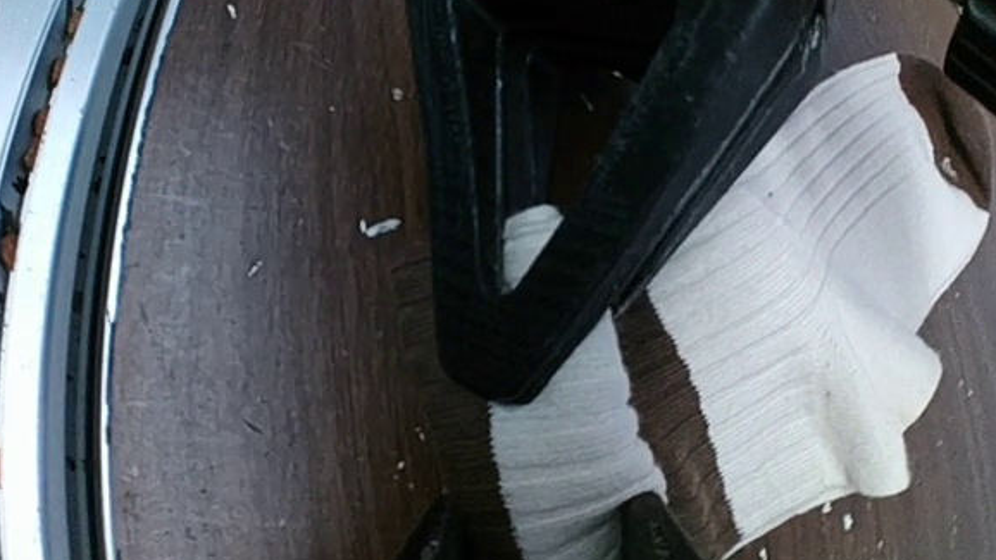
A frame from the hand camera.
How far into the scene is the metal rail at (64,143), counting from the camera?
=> About 3.8 inches.
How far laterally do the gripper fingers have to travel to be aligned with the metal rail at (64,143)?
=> Left by 4.0 inches.
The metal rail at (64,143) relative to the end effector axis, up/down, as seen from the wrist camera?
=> Up by 2.4 inches.
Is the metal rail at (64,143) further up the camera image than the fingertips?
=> Yes.
